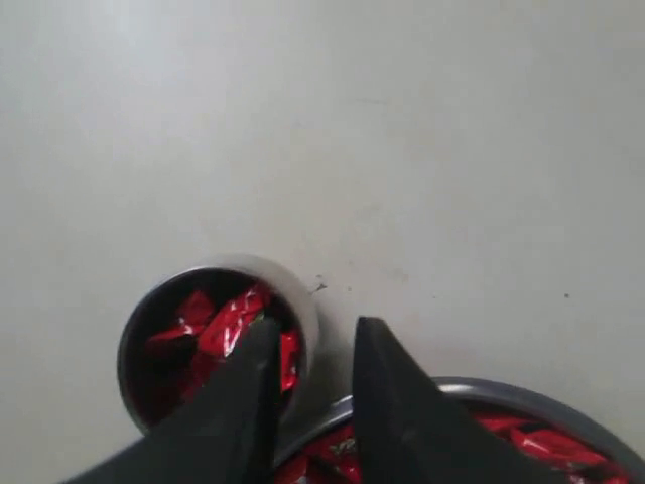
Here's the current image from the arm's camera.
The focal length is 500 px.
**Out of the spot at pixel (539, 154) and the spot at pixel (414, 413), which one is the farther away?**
the spot at pixel (539, 154)

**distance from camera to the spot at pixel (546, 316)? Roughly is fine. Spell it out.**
twenty-five centimetres

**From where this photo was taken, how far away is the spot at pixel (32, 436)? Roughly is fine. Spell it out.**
twenty-five centimetres

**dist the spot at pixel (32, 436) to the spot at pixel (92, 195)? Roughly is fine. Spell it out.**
twelve centimetres

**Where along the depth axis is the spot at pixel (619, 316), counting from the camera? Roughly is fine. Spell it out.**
twenty-five centimetres

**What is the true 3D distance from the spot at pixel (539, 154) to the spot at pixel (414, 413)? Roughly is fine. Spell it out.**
twenty-two centimetres

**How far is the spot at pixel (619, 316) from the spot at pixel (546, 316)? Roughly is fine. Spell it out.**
four centimetres

